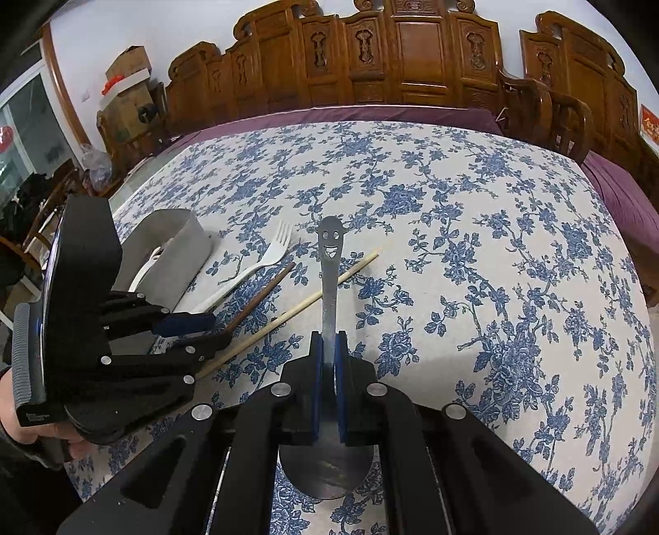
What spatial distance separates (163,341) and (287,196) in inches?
9.16

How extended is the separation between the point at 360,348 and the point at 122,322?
17.6cm

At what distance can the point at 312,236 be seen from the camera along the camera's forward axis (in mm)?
262

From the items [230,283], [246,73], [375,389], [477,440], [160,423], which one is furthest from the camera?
[246,73]

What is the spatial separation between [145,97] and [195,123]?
59.0 centimetres

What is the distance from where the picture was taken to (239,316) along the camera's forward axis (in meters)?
0.214

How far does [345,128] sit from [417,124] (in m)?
0.147

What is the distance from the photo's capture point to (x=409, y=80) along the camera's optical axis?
2.565ft

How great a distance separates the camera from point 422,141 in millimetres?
364

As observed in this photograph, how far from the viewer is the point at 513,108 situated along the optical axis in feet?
1.618

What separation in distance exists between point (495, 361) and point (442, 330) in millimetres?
49

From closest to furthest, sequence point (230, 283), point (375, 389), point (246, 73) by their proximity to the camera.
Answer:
point (375, 389), point (230, 283), point (246, 73)

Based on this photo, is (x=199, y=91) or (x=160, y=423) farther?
(x=199, y=91)

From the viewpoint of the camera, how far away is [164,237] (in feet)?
1.031

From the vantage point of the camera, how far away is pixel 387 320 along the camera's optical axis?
188 millimetres

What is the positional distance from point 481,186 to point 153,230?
45.0 cm

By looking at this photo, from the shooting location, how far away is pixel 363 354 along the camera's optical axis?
0.176 meters

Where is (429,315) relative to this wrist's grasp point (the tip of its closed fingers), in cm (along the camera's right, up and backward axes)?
(7.7, 0.8, -5.4)

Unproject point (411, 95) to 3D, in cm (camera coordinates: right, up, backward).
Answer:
(35.2, 76.6, -82.3)

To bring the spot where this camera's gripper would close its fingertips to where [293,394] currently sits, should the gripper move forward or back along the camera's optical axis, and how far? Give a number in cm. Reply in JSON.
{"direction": "back", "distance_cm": 5.3}

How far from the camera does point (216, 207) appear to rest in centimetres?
34.8

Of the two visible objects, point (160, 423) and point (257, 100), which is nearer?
point (160, 423)

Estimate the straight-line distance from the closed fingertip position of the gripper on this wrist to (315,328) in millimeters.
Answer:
67

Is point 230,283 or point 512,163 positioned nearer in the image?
point 230,283

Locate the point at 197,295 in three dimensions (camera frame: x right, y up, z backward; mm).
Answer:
(-138, -19, -242)

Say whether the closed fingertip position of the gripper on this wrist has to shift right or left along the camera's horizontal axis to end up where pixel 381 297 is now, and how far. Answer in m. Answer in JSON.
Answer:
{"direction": "right", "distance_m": 0.042}

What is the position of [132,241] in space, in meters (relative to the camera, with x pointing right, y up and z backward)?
(-0.268, 0.050, -0.269)
